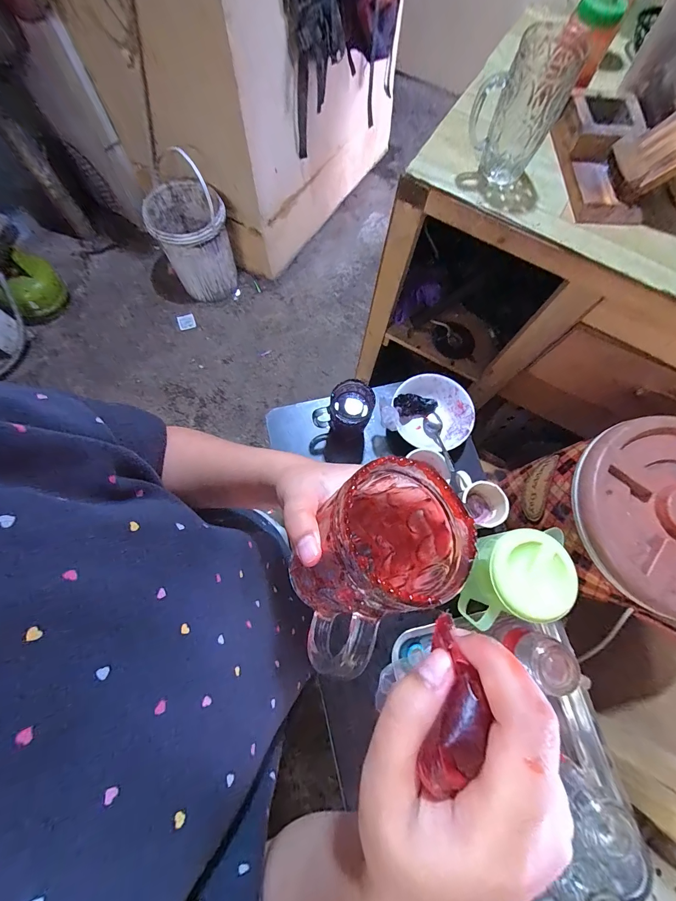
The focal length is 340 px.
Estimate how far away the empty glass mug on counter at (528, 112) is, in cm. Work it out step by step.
Edges: (576, 18), (478, 173)
Real span parallel to the image plane ≈ 23.3 cm
Apparent span = √((576 − 478)² + (173 − 18)²) = 183 px
Distance from the camera = focal length × real span / apparent span = 340 × 23.3 / 183 = 43.3 cm
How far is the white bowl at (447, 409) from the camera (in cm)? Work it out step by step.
Edges: (391, 404), (473, 404)
Real span parallel to the image plane ≈ 16.1 cm
Apparent span = 473 − 391 = 82 px
Distance from the camera = focal length × real span / apparent span = 340 × 16.1 / 82 = 66.8 cm
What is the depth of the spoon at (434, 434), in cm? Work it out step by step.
Edges: (425, 417), (455, 471)
Real span parallel to the image plane ≈ 11.6 cm
Apparent span = √((455 − 425)² + (471 − 417)²) = 62 px
Distance from the camera = focal length × real span / apparent span = 340 × 11.6 / 62 = 63.6 cm
